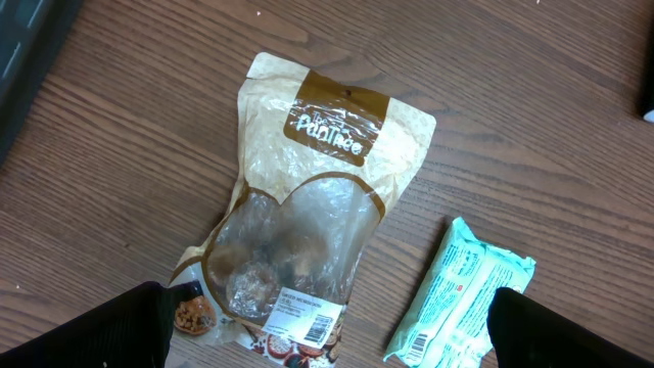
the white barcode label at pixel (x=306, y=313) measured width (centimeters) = 4.8
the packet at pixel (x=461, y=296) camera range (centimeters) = 25.7
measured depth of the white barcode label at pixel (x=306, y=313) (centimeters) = 23.6
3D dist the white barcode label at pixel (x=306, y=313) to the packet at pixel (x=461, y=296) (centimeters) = 12.1
